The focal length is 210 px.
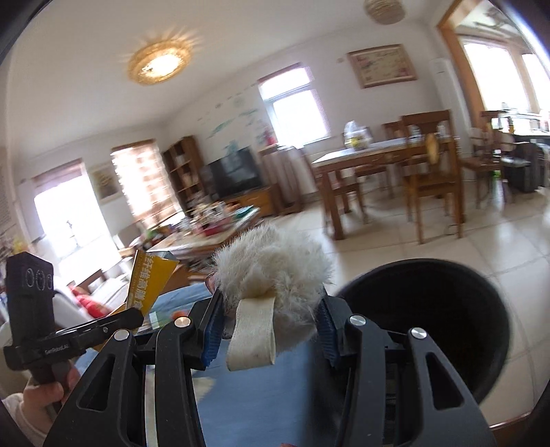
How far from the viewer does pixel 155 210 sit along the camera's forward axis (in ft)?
12.610

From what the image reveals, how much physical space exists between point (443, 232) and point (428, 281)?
163.3 cm

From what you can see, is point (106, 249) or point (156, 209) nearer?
point (106, 249)

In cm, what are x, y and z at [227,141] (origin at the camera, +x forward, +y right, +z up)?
(375.3, -82.0, 171.9)

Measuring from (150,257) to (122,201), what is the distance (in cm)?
410.6

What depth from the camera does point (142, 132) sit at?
3648mm

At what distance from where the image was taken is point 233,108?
3.414m

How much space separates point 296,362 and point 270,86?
3864 millimetres

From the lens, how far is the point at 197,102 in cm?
360.3

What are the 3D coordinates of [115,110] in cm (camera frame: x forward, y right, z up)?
(246.1, -265.7, 206.8)

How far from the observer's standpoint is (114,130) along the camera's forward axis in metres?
3.029

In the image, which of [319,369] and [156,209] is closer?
[319,369]

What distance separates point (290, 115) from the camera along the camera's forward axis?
3168 millimetres

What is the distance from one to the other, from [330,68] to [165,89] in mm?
2767

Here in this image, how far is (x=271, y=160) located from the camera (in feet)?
10.837

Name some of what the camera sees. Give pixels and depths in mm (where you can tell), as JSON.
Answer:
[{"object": "black trash bin", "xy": [426, 327]}, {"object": "wrapper", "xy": [148, 282], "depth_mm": 189}, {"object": "white furry toy", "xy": [275, 272], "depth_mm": 92}]

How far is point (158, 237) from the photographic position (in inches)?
126.97

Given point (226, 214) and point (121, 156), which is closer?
point (226, 214)
